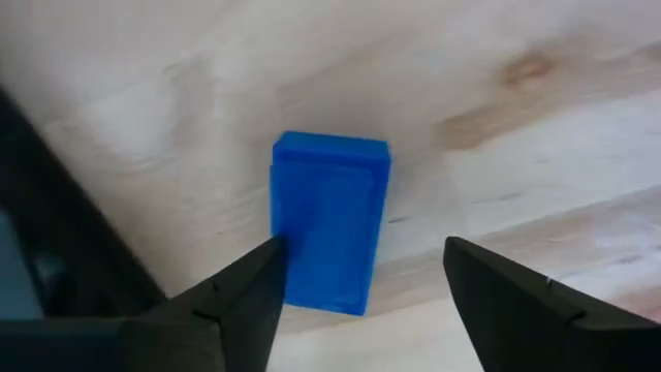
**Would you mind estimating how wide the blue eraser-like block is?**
Approximately 3.5 cm.

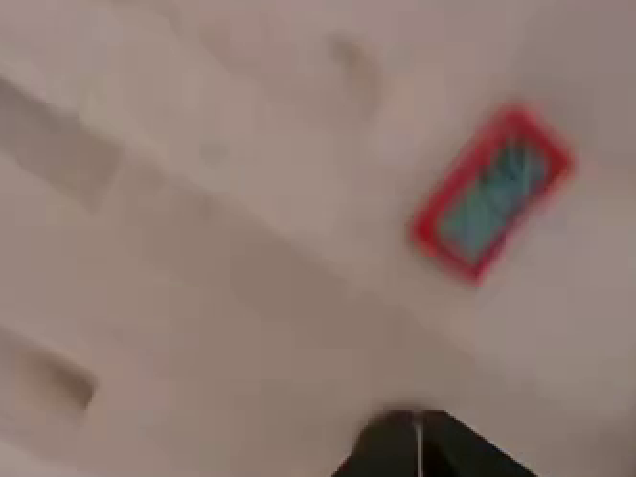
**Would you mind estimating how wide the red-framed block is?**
Approximately 3.4 cm.

